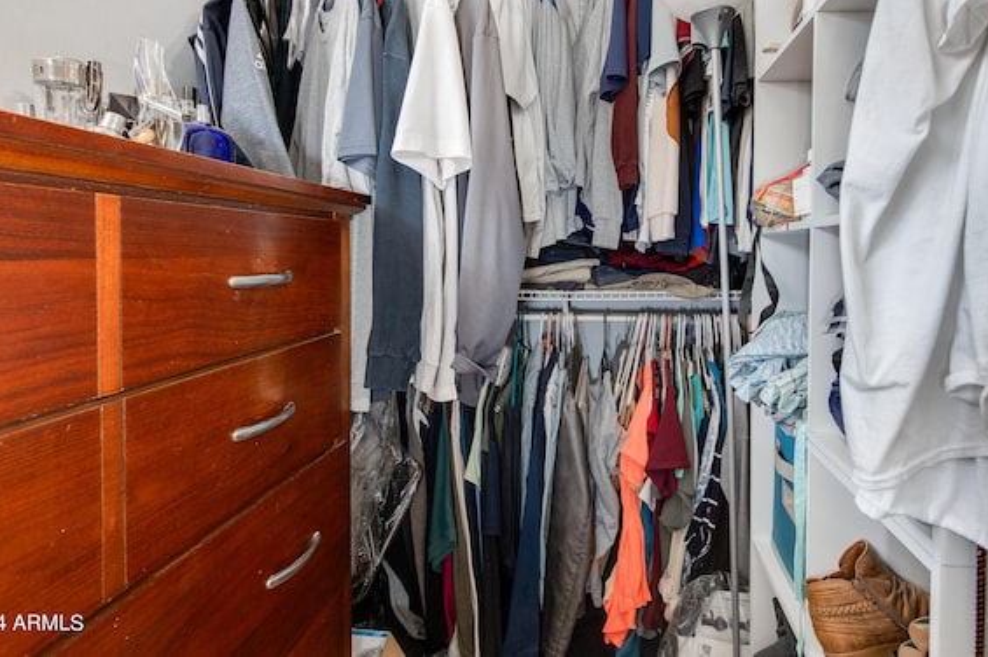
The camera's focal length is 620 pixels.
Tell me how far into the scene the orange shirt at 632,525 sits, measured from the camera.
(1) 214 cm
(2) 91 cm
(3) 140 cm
3
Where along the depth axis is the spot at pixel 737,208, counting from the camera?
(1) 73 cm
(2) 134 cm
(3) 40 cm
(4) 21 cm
2
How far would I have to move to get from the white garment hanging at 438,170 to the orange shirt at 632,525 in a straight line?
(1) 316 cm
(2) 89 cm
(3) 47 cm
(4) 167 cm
2
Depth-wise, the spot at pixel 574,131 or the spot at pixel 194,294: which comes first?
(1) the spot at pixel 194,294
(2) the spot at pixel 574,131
1
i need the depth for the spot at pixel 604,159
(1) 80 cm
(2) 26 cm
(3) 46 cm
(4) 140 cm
4
